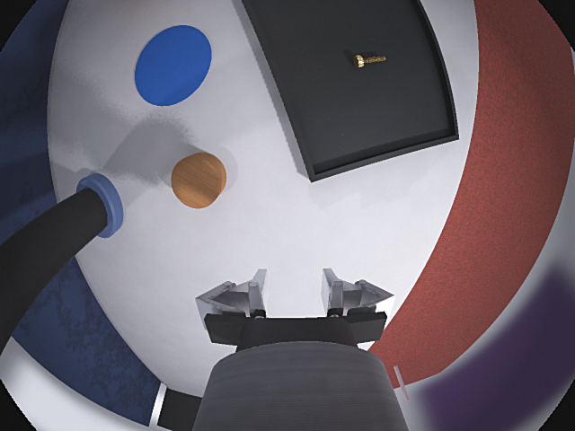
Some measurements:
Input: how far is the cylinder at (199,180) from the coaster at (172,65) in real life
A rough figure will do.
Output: 123 millimetres
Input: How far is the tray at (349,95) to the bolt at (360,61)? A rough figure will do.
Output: 36 millimetres
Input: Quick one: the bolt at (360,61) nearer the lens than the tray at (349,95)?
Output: yes
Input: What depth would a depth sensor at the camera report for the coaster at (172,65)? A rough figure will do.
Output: 142 millimetres
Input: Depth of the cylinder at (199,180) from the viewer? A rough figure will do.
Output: 175 millimetres
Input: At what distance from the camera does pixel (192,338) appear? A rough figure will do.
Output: 330 millimetres
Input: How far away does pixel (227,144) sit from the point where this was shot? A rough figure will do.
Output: 185 millimetres
